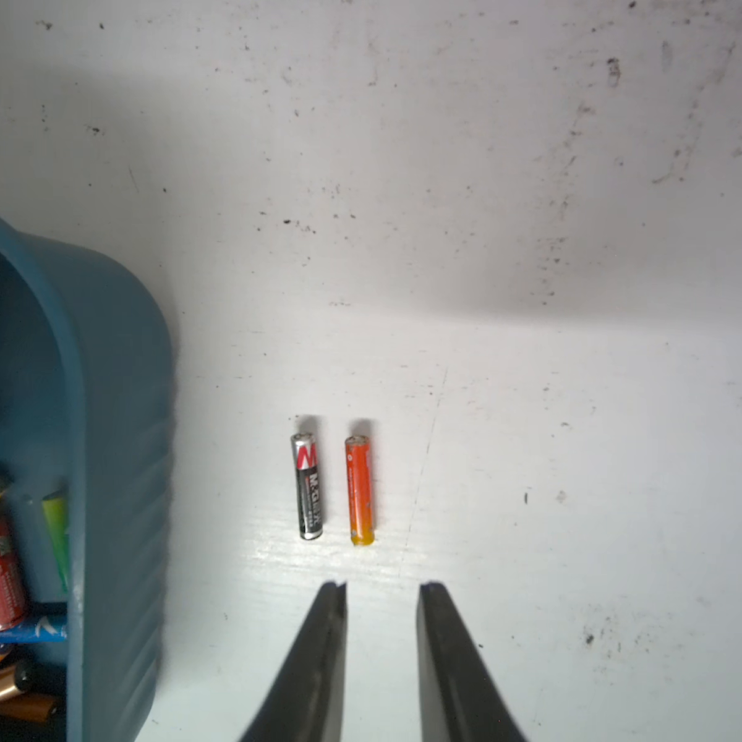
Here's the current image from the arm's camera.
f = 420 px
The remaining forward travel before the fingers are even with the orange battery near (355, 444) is 7.7 cm.
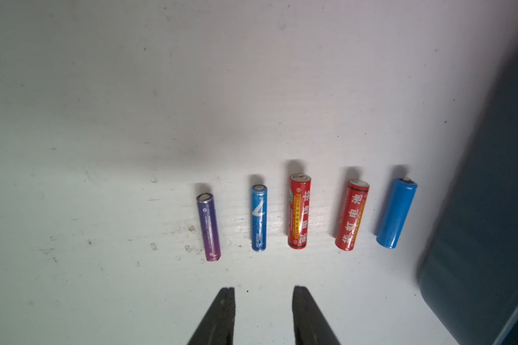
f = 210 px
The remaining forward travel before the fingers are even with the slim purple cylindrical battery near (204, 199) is 4.4 cm.
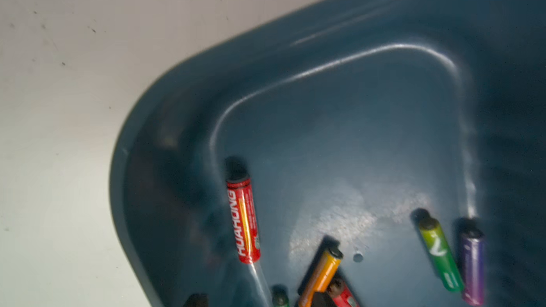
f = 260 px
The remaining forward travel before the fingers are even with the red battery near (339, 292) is 4.3 cm.
